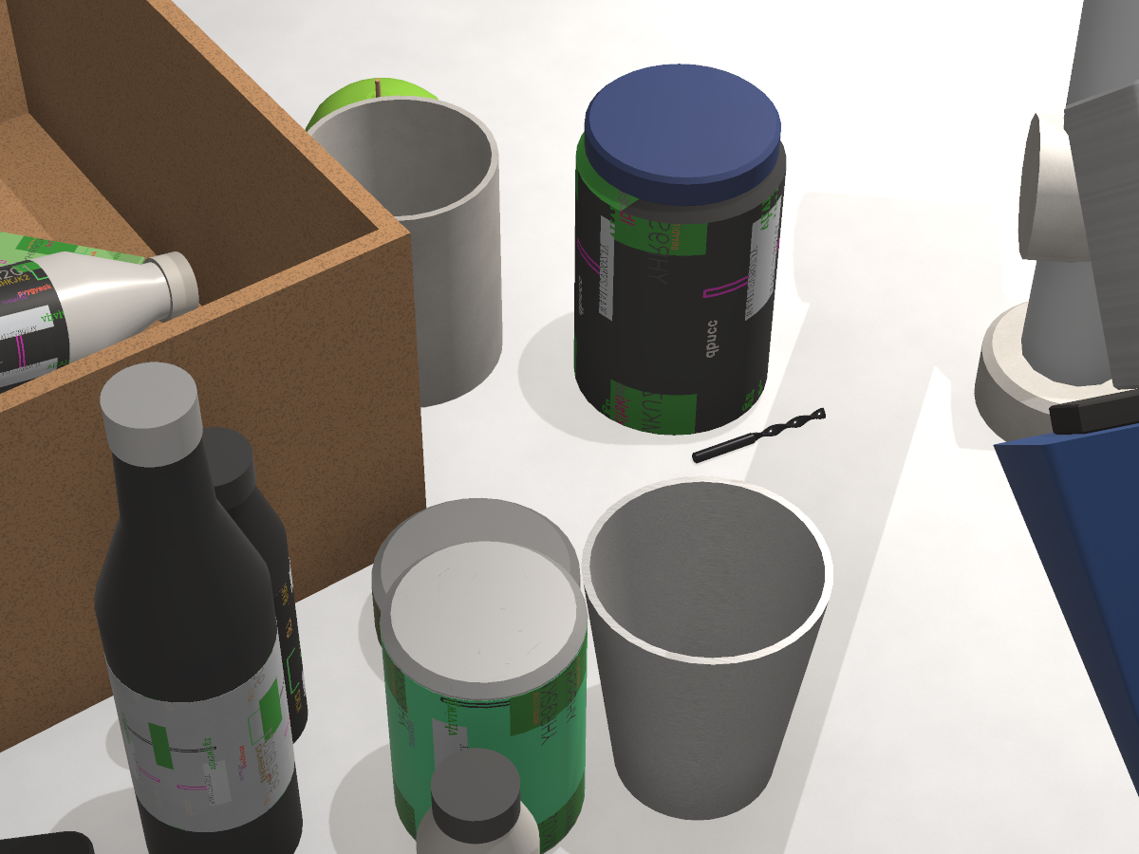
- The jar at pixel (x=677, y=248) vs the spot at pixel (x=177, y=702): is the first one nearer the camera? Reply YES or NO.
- NO
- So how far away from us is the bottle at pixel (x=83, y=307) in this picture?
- 96.7 centimeters
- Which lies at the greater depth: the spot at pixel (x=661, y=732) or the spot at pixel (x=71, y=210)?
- the spot at pixel (x=71, y=210)
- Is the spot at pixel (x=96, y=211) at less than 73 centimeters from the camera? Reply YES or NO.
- NO
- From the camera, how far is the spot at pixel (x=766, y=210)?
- 94.2 centimeters
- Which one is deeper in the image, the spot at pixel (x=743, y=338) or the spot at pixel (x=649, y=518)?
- the spot at pixel (x=743, y=338)
